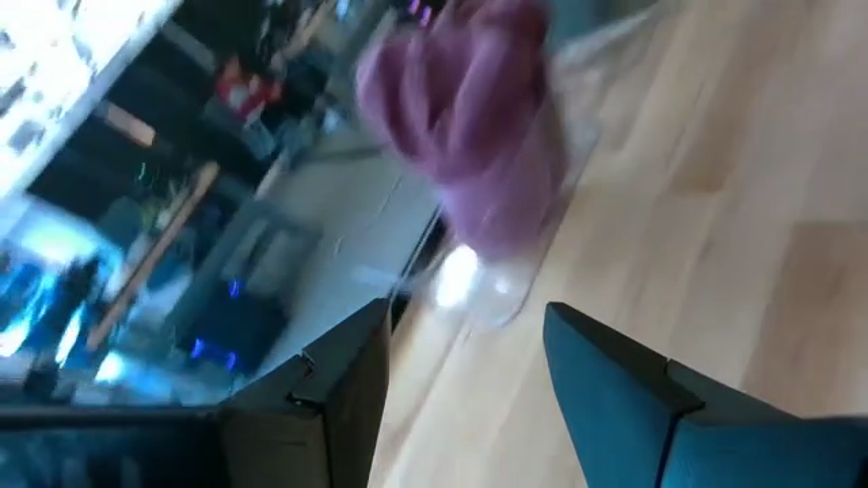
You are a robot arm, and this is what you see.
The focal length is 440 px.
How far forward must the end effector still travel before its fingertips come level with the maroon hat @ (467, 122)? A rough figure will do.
11 inches

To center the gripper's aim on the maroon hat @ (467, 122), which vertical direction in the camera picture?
up

